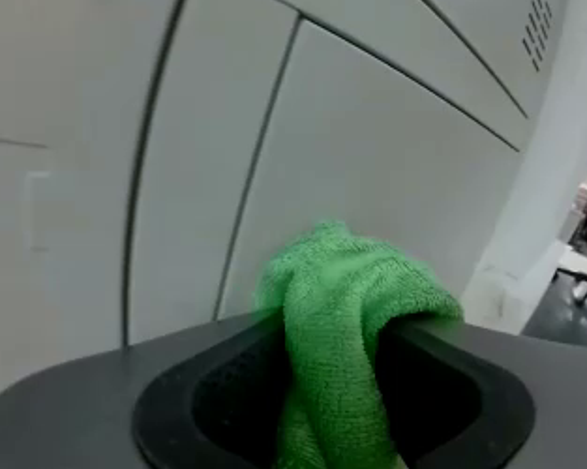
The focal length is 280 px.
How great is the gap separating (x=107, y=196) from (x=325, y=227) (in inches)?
2.87

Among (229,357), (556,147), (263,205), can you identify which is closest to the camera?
(229,357)

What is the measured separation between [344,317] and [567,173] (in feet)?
1.148

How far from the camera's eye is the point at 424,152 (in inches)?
4.87

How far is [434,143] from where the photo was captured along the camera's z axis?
12.4cm

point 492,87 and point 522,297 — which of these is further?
point 522,297

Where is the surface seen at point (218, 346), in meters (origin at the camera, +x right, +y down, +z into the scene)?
(-0.020, 0.030, 0.075)

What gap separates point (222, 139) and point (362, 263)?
6.2 centimetres

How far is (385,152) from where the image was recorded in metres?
0.109

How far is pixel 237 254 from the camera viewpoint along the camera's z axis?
97 millimetres

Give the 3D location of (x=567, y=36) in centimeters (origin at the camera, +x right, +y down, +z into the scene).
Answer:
(31.4, -20.9, 18.4)

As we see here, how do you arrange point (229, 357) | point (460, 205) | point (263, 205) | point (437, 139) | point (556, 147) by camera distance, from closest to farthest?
point (229, 357) → point (263, 205) → point (437, 139) → point (460, 205) → point (556, 147)

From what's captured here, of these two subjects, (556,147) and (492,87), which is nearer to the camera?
(492,87)

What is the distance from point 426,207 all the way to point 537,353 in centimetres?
10.7

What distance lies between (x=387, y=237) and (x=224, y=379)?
0.102 m

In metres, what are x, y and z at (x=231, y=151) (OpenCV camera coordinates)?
(-0.017, -0.023, 0.075)

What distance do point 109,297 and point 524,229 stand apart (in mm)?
385

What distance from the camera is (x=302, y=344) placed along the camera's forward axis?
88 mm

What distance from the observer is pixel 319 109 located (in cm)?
8.2

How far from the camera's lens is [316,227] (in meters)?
0.109

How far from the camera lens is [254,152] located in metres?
0.079

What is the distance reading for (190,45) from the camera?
55 mm

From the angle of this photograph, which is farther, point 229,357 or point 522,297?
point 522,297
